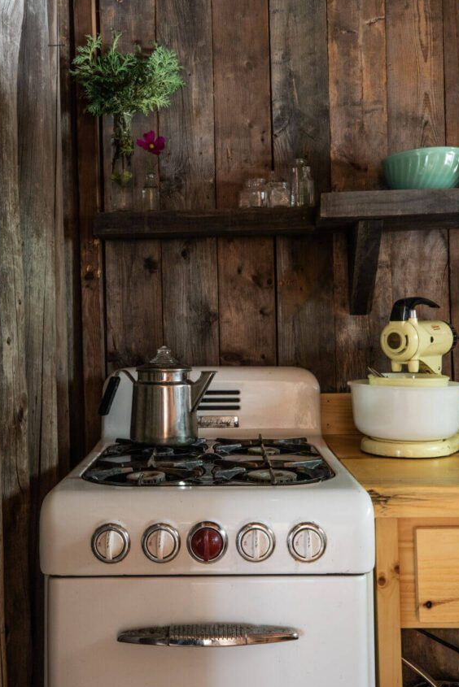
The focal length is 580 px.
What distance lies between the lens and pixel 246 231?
1.52 m

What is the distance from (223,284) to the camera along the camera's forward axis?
5.36ft

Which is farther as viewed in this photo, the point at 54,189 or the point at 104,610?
the point at 54,189

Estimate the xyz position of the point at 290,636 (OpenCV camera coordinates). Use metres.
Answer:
(0.10, 0.47, 0.95)

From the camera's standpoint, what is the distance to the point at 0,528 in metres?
1.10

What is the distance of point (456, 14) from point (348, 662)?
1.62 meters

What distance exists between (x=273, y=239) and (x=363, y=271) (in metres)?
0.30

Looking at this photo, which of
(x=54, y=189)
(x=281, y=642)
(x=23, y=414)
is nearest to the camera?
(x=281, y=642)

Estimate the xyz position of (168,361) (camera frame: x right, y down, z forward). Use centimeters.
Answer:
(-14, 4, 132)

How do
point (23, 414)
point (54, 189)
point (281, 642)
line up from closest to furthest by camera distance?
1. point (281, 642)
2. point (23, 414)
3. point (54, 189)

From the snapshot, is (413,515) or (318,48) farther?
(318,48)

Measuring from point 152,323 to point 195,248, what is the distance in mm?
249

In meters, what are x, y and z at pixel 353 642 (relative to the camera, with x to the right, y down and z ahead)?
(0.20, 0.49, 0.97)

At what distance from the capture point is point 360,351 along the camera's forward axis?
1626mm

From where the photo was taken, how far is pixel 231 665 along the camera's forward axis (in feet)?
3.15

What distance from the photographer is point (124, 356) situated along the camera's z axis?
164 centimetres

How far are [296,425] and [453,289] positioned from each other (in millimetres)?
585

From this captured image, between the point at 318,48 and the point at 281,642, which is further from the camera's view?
the point at 318,48

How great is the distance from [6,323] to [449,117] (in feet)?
4.24

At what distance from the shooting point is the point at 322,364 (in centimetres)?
163

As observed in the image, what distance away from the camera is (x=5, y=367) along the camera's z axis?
1175 mm

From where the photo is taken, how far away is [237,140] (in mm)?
1623

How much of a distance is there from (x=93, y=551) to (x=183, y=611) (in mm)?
179
